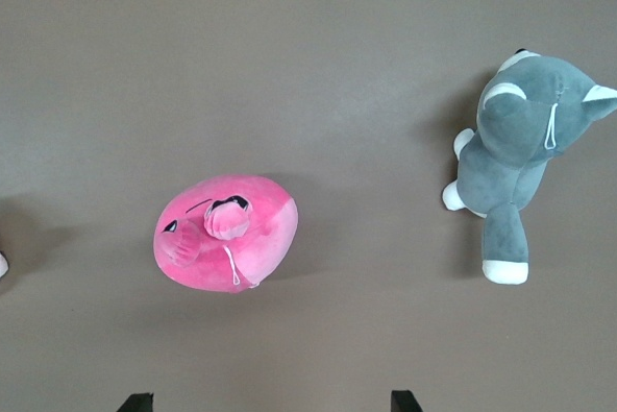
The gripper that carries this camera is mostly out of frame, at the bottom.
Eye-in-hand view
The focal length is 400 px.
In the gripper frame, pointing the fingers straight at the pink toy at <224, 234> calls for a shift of 63 mm to the left and 49 mm up.
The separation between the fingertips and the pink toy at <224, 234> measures 267 mm.
